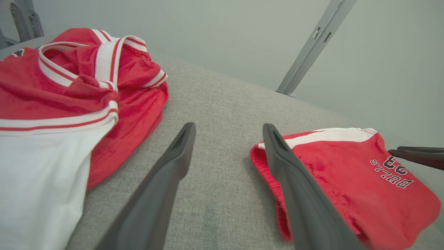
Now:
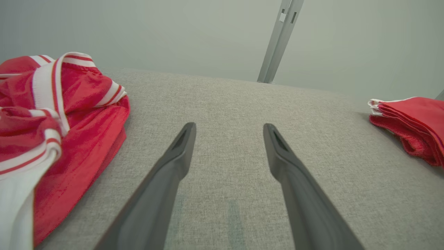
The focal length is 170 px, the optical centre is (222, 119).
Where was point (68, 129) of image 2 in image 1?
[119, 102]
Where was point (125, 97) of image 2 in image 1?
[164, 83]
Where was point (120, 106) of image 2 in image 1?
[160, 90]
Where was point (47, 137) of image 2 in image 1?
[110, 107]
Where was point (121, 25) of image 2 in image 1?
[162, 10]
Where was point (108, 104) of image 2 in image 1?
[151, 87]
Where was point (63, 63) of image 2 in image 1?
[123, 44]
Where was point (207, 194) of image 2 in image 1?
[222, 183]
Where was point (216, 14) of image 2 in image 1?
[254, 18]
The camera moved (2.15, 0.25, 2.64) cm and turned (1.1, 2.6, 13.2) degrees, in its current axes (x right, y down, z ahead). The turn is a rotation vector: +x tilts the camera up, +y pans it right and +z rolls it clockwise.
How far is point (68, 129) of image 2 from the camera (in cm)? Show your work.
In image 1: (119, 102)
Lens distortion: too large to triangulate
Depth by eye ≈ 15.6 cm
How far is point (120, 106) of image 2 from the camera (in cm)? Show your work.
In image 1: (160, 90)
Lens distortion: small
Without the rotation = (160, 90) rotated by (-1.1, -2.6, -13.2) degrees = (147, 109)
Disparity in x = 147 − 120 = 27 px
Pixels from centre = 147 − 222 = -75 px
Depth = (focal length × move right − pixels from centre × move ahead) ÷ disparity = (170 × 2.15 − (-75) × 2.64) ÷ 27 = (365.5 − (-198)) ÷ 27 = 563.5 ÷ 27 = 20.9 cm
